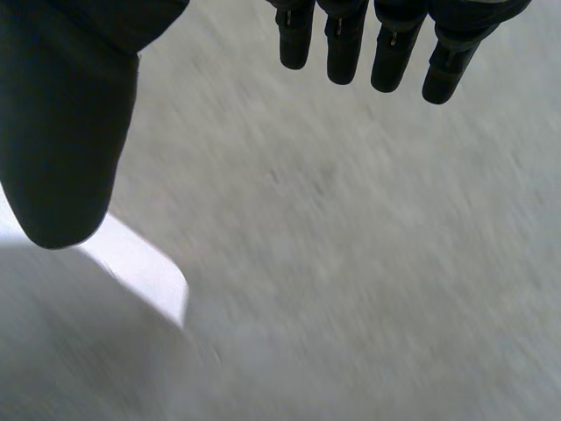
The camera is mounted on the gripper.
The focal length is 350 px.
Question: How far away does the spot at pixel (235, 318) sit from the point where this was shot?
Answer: About 59.7 cm from the camera.

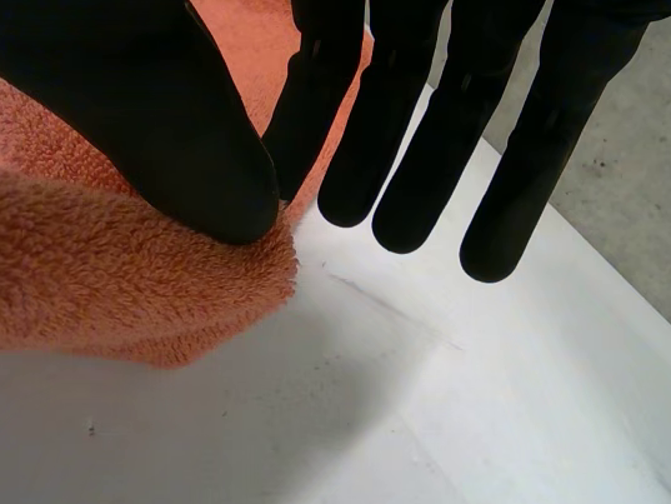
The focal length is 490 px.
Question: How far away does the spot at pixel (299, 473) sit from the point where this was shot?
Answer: About 14.3 cm from the camera.

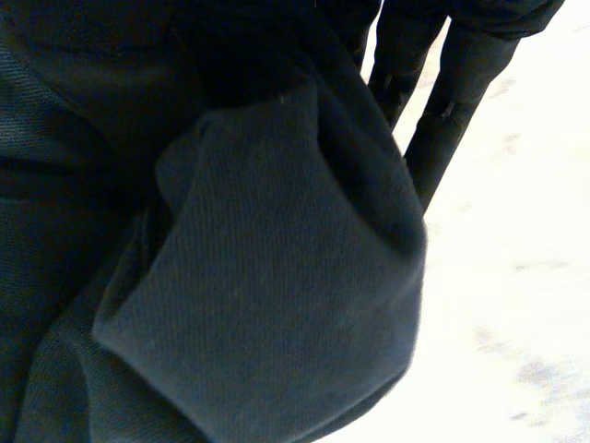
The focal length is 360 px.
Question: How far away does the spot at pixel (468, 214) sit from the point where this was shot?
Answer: About 50.3 cm from the camera.

